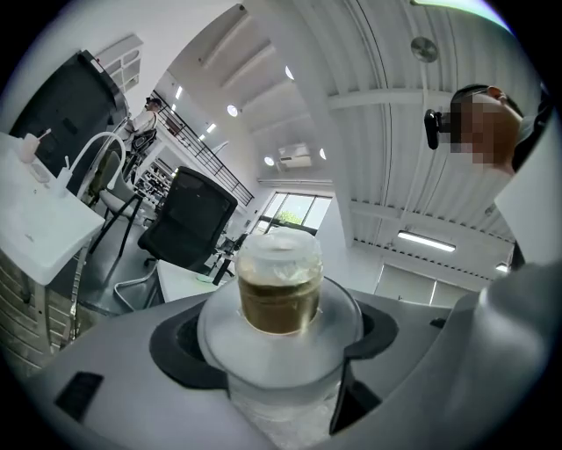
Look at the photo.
What's the depth to the spot at pixel column 254, row 145?
around 6.47 meters

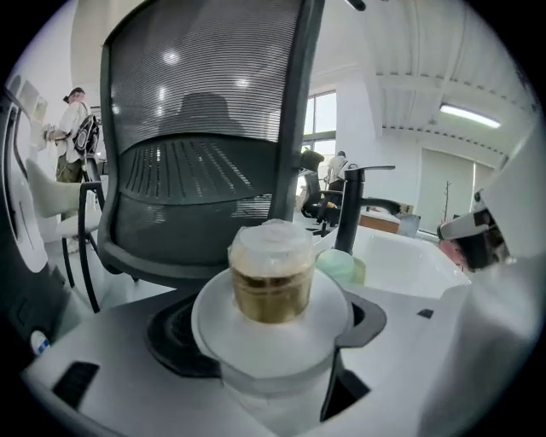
What's the depth to the spot at pixel column 246, row 185?
around 0.21 meters

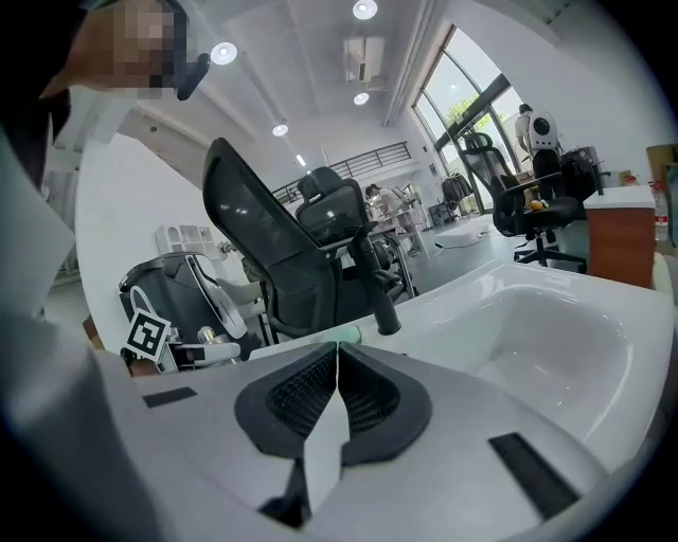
What's the depth to the spot at pixel column 219, row 321?
around 0.98 meters

